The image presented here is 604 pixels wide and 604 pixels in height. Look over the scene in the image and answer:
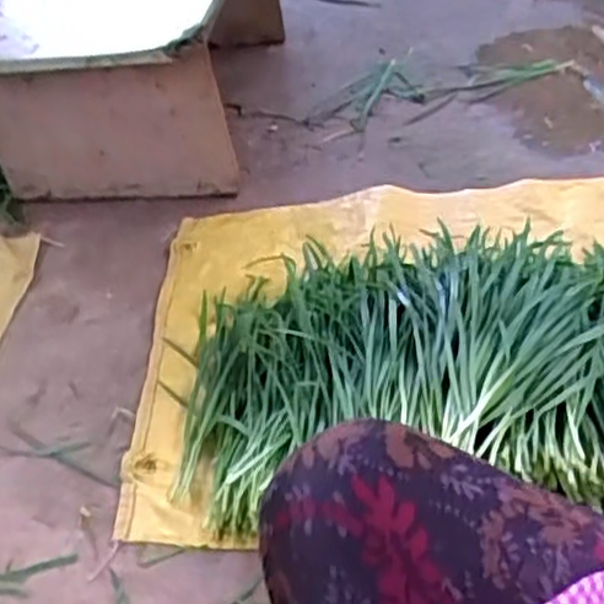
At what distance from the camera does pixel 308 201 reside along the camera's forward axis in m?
1.24

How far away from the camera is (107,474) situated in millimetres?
911

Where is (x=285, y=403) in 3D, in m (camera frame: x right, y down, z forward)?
(-0.017, 0.105, 0.865)

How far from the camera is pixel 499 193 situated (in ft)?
4.09

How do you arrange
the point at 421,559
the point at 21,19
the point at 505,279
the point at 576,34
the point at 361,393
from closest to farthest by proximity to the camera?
the point at 421,559
the point at 361,393
the point at 505,279
the point at 21,19
the point at 576,34

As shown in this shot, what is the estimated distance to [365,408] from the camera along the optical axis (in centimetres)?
83.0

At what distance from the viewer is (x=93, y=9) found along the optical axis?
4.077ft

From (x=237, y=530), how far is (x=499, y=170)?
0.73 m

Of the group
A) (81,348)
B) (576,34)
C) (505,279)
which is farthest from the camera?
(576,34)

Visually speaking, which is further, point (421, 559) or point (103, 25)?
point (103, 25)

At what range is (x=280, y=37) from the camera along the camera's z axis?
1515 mm

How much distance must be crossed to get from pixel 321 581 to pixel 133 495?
50.7 centimetres

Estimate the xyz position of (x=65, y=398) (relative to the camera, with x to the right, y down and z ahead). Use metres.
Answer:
(-0.286, 0.117, 1.003)

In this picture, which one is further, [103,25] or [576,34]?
[576,34]

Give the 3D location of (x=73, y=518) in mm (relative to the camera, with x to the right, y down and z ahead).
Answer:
(-240, 226, 872)

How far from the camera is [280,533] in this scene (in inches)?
16.41

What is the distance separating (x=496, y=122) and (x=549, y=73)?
211 mm

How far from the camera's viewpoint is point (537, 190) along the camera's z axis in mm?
1232

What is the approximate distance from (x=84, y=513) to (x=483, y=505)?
58.0 centimetres

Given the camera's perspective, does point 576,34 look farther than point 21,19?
Yes

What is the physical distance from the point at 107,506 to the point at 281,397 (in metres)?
0.22

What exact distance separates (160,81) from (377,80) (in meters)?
0.55

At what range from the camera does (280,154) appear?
1339 mm
